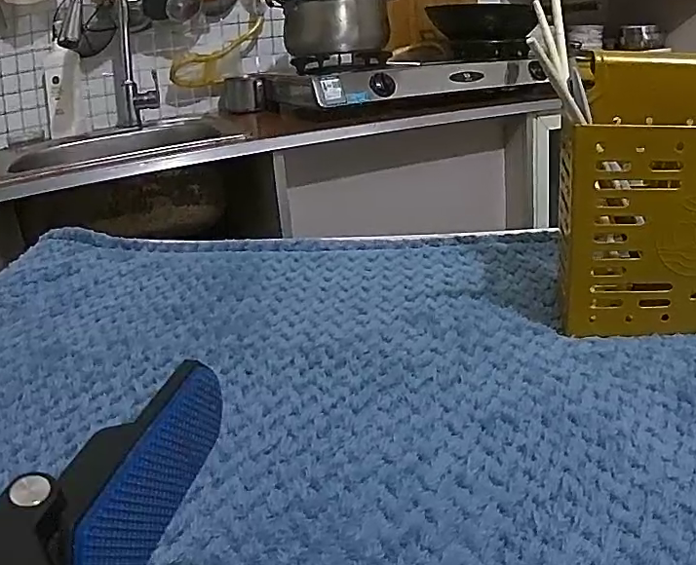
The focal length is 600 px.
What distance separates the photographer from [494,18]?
1333 mm

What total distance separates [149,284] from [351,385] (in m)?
0.224

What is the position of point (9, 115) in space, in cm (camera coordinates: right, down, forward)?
(-88.1, -37.8, 131.8)

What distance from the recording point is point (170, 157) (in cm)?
96.9

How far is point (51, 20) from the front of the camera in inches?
50.24

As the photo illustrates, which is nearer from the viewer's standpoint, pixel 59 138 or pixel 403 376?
pixel 403 376

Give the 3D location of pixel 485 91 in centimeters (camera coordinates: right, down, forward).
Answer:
(29.9, -42.2, 125.8)

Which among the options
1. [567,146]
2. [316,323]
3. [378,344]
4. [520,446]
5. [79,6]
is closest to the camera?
[520,446]

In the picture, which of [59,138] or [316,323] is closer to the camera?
[316,323]

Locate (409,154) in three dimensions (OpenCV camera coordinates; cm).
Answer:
(12.6, -26.4, 122.2)

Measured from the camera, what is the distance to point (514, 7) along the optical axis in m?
1.319

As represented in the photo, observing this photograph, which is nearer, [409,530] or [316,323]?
[409,530]

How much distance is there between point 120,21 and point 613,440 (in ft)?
4.439

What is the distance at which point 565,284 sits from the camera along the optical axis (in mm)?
334

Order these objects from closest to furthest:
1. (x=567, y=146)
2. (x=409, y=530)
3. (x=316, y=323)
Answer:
(x=409, y=530) → (x=567, y=146) → (x=316, y=323)

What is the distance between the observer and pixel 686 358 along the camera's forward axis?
29.5 cm

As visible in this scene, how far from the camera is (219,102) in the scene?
4.964ft

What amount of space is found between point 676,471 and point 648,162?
0.164 meters

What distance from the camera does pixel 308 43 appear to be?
122.2 centimetres

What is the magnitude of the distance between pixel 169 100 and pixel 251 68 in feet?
0.797

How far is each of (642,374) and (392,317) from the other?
160 millimetres

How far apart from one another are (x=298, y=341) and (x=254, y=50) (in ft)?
4.339

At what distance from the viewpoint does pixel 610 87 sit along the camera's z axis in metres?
0.343
